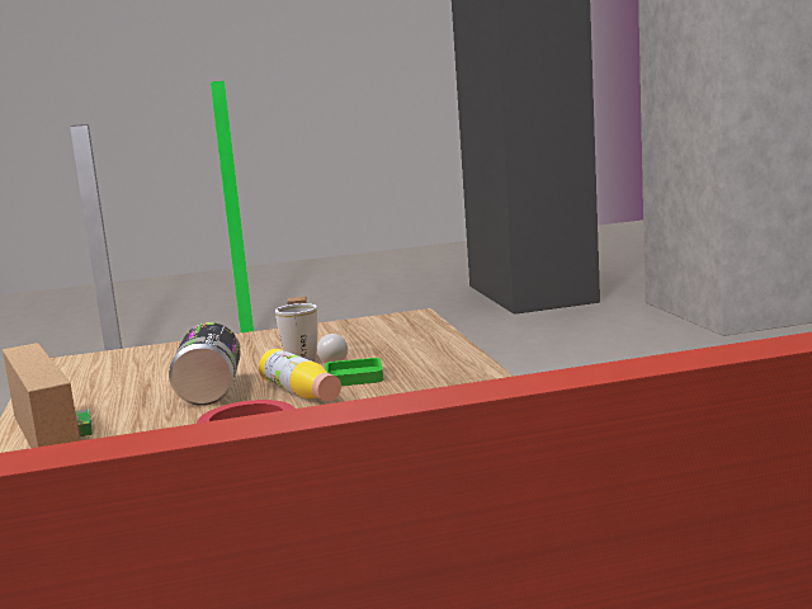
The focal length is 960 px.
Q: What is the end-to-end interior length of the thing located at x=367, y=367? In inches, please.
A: 2.4 inches
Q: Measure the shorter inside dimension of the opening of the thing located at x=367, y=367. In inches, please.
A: 2.1 inches
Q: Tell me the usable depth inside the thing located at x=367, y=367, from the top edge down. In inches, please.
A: 0.4 inches
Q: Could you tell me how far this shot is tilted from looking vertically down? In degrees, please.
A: 77°
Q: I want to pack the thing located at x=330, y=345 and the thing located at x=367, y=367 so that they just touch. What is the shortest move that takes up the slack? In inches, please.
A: 0.6 inches
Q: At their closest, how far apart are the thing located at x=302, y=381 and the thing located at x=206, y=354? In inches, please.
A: 1.0 inches
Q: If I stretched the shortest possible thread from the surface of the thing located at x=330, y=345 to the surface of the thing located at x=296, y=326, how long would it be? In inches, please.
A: 0.3 inches
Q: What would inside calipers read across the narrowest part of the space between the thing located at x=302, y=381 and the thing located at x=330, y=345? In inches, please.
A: 1.9 inches
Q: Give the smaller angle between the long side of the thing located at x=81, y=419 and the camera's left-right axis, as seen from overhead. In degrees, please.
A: 71°
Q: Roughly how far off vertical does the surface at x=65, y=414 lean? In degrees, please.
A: 0°
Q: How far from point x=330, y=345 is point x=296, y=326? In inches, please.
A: 2.0 inches
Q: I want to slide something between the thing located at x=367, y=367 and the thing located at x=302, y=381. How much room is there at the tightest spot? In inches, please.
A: 0.5 inches
